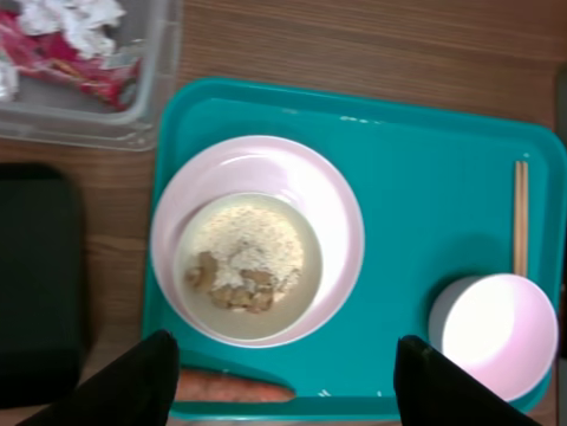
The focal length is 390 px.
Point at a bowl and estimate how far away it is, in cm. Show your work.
Location: (493, 320)
Endpoints: (447, 287), (549, 365)
Apparent size = sqrt((549 - 447)^2 + (365 - 287)^2) = 128 px
True size ≈ 11.8 cm
Depth = focal length * true size / apparent size = 390 * 11.8 / 128 = 36.0 cm
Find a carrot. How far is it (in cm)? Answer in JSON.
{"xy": [209, 386], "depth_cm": 33.3}
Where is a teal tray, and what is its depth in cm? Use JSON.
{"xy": [424, 159], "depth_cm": 38.6}
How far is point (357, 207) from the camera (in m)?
0.35
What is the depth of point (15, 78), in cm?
30.0
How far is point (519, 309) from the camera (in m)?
0.38
